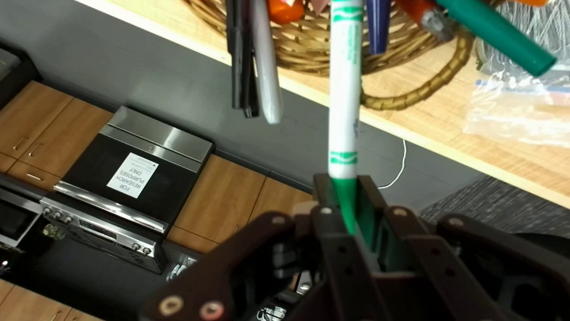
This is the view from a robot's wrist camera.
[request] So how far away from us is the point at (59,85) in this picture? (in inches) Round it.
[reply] 97 in.
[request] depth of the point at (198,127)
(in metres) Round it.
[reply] 2.35 m.
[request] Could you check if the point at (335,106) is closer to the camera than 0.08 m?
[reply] No.
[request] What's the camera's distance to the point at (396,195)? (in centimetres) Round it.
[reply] 232 cm.
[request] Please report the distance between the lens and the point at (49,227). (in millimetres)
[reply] 2254 mm.
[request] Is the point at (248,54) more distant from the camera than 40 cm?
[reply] No.
